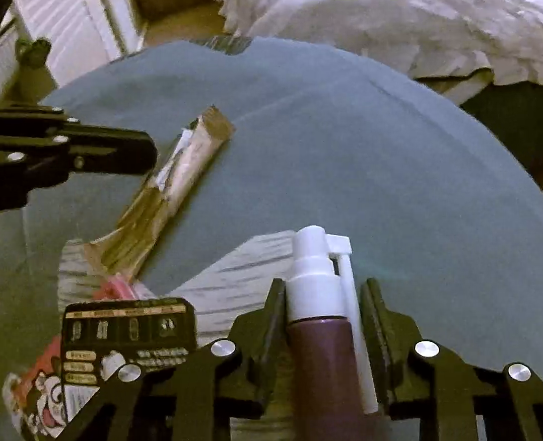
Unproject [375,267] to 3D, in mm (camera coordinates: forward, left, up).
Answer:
(126, -43, -20)

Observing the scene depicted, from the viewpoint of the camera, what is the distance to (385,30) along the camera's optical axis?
1.109 ft

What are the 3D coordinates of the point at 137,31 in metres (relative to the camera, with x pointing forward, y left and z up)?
(1.428, 0.813, 1.053)

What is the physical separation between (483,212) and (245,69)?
0.174m

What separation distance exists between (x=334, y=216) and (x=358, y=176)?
25mm

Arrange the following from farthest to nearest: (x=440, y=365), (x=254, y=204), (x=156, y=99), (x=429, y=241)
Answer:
1. (x=156, y=99)
2. (x=254, y=204)
3. (x=429, y=241)
4. (x=440, y=365)

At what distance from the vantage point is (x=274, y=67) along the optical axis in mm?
195

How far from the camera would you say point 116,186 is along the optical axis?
171mm

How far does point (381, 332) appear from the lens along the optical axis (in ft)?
0.268

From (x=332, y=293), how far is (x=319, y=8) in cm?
39.8

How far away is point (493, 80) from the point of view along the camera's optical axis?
1.206ft

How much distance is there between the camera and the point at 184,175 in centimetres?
15.1

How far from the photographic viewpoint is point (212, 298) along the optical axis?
132 mm

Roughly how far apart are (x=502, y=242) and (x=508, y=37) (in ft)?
1.596

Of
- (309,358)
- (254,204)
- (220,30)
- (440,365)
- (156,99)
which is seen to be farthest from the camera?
(220,30)

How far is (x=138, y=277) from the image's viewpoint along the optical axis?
0.468ft

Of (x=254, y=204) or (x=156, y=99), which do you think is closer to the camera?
(x=254, y=204)

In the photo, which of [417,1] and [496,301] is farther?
[417,1]

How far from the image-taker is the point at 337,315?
0.318 feet

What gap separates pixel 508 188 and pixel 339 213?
0.305 ft

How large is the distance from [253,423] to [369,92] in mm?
184

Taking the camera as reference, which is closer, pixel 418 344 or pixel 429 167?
pixel 418 344

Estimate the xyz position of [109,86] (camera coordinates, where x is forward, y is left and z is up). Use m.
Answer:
(0.221, 0.141, 0.109)
